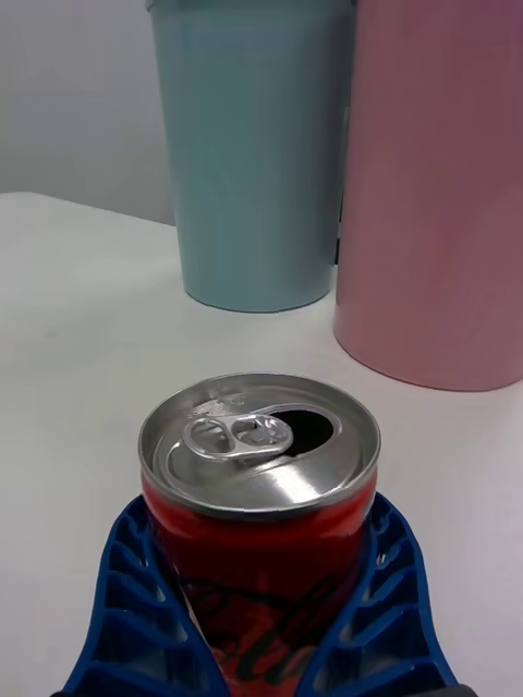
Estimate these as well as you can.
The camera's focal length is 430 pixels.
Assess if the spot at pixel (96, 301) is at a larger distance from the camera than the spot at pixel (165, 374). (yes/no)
Yes
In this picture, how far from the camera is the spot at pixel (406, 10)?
0.196m
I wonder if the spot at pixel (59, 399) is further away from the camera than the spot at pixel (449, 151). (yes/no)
Yes
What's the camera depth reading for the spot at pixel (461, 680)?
0.143m
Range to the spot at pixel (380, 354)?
0.289m
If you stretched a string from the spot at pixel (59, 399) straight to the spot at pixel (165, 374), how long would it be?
0.069m
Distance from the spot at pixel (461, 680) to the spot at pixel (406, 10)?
0.275m
